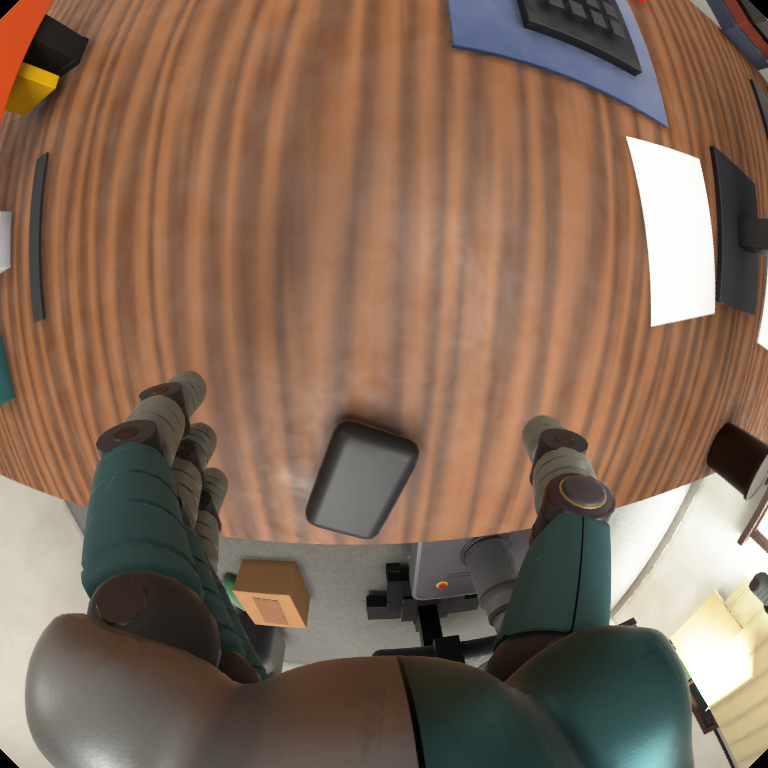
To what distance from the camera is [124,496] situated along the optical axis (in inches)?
2.39

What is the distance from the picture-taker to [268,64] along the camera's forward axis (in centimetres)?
18.7

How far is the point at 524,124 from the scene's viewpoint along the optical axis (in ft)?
0.73

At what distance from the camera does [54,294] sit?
0.24 meters

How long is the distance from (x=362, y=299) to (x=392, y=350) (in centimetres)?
5.5

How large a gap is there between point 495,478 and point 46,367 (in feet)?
2.08

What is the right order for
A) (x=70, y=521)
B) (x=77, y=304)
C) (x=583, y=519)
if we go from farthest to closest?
1. (x=70, y=521)
2. (x=77, y=304)
3. (x=583, y=519)

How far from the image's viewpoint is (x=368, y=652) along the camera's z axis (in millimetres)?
1820

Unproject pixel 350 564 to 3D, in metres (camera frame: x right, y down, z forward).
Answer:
(-0.168, 0.903, 1.417)

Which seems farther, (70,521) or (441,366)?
(70,521)

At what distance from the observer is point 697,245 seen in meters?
0.26

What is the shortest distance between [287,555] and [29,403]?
137.4 centimetres

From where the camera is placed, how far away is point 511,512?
14.73 inches

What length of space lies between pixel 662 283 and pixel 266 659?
87.28 inches

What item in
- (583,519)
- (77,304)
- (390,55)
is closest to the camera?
(583,519)

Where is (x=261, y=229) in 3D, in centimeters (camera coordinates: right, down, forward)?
(-11.0, -13.9, 25.0)

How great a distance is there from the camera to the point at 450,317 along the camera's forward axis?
0.941 ft

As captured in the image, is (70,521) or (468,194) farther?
(70,521)

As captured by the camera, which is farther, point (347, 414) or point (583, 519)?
point (347, 414)

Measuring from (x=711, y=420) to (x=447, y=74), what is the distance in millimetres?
674

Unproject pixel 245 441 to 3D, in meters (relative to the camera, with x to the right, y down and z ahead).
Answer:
(-0.150, 0.062, 0.319)

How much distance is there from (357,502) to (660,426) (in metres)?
0.45

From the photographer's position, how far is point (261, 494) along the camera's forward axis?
34.3 centimetres
